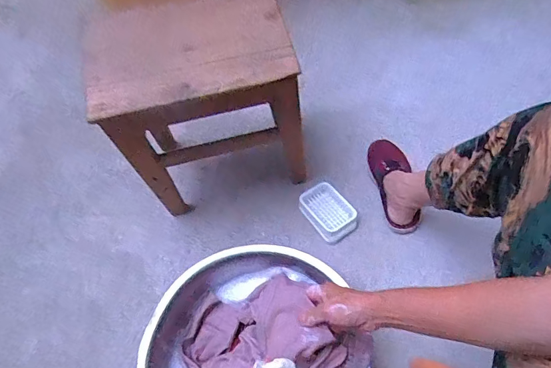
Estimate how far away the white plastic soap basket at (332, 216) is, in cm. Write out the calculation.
Opposite edges: (309, 188), (348, 235)
True size ≈ 13.0 cm
Size in pixels = √((348 - 309)² + (235 - 188)²) = 61 px
Focal length ≈ 380 px
Distance = focal length × true size / size in pixels = 380 × 13.0 / 61 = 81.0 cm
